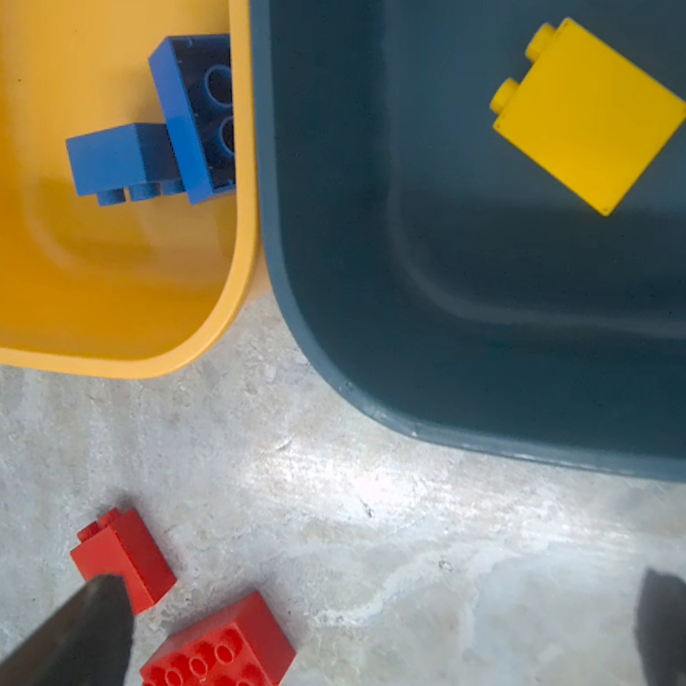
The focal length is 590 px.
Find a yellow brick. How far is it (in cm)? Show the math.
Pixel: (590, 117)
Edges: (530, 70), (649, 163)
Apparent size = √((649 − 530)² + (163 − 70)²) = 151 px
Real size ≈ 3.8 cm
Distance = focal length × real size ÷ apparent size = 590 × 3.8 ÷ 151 = 14.8 cm
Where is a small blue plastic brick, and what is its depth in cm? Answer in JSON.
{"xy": [190, 58], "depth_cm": 18.9}
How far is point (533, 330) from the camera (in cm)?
19.3
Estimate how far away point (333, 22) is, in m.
0.17
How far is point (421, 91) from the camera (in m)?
0.20
